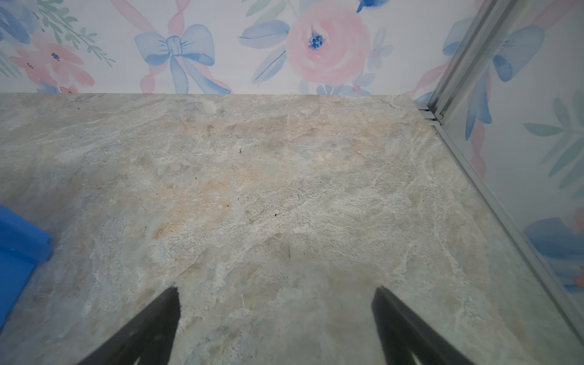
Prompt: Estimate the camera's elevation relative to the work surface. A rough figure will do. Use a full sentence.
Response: The lens's height over the work surface is 21 centimetres.

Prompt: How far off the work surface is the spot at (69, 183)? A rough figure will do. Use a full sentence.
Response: Relative to the work surface, the height of the spot at (69, 183) is 0 centimetres.

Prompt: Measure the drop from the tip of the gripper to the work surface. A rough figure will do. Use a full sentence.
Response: To bring its tips level with the work surface, the hand must descend 10 centimetres.

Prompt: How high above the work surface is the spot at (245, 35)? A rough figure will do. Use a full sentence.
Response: The spot at (245, 35) is 9 centimetres above the work surface.

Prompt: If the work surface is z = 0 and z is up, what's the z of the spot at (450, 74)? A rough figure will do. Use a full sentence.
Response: Relative to the work surface, the height of the spot at (450, 74) is 4 centimetres.

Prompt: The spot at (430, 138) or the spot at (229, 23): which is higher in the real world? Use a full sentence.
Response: Of the spot at (430, 138) and the spot at (229, 23), the spot at (229, 23) is higher.

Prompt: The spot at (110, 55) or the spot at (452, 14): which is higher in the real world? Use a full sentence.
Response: The one that's higher is the spot at (452, 14).

